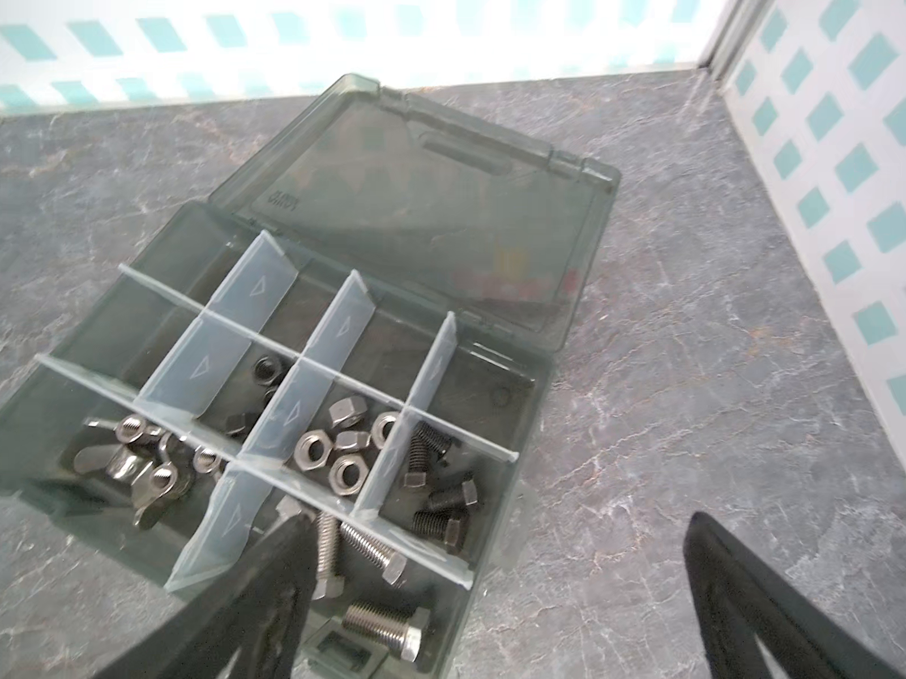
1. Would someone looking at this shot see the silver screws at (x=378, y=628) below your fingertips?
Yes.
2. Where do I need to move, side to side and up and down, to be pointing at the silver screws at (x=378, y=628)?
The move is 6.8 centimeters left and 15.6 centimeters down.
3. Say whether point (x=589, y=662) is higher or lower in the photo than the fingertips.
Point (x=589, y=662) is lower in the photo.
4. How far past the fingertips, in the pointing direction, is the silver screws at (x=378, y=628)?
The silver screws at (x=378, y=628) are 6.0 centimeters ahead.
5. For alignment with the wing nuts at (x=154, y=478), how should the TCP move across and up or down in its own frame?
The alignment correction needed for the wing nuts at (x=154, y=478) in the gripper's own frame is 21.7 centimeters left and 10.3 centimeters down.
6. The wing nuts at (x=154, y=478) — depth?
24.1 centimeters or so.
